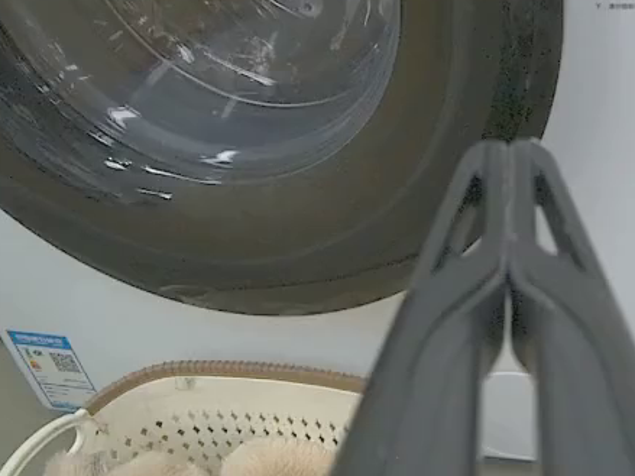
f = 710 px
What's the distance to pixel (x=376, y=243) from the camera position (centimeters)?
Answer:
49.4 cm
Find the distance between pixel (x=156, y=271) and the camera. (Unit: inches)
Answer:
23.0 in
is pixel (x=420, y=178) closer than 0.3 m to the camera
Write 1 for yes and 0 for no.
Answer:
0
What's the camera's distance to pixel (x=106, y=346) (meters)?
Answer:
0.733 m
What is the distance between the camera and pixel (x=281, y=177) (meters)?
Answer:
0.531 m
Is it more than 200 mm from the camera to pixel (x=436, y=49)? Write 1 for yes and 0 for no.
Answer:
1
